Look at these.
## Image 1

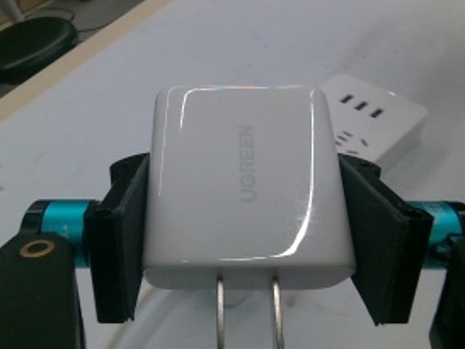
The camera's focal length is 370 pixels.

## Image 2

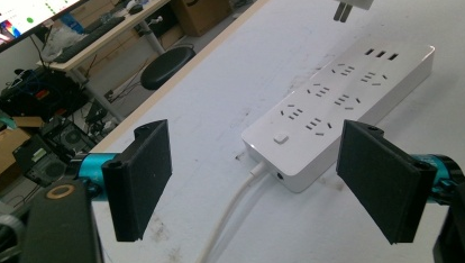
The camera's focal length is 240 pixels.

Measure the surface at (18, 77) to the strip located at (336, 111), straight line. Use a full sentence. Going straight from the surface at (18, 77) to the strip located at (336, 111) covers 274.1 centimeters.
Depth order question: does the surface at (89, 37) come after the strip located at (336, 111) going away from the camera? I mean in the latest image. yes
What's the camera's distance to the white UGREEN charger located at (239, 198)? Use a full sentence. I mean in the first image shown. The white UGREEN charger located at (239, 198) has a depth from the camera of 9.3 centimeters.
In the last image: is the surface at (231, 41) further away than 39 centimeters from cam yes
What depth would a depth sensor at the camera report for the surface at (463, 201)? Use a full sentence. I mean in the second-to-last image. The camera sees the surface at (463, 201) at a depth of 27.2 centimeters.
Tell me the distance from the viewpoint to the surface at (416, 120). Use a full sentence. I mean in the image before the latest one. Looking through the camera, the surface at (416, 120) is about 29.0 centimeters away.
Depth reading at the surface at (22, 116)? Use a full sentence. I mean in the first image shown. Looking through the camera, the surface at (22, 116) is about 39.6 centimeters away.
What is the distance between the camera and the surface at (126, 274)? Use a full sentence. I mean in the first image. The z-distance from the camera to the surface at (126, 274) is 7.8 centimeters.
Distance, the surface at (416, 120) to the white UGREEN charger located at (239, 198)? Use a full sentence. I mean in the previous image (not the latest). The real-world distance between the surface at (416, 120) and the white UGREEN charger located at (239, 198) is approximately 24.5 centimeters.
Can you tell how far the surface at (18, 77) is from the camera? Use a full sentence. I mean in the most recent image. The surface at (18, 77) is at a depth of 209.6 centimeters.
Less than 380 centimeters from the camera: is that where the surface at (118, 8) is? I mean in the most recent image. yes
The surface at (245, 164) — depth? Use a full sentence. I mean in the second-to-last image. The surface at (245, 164) sits 9.8 centimeters from the camera.
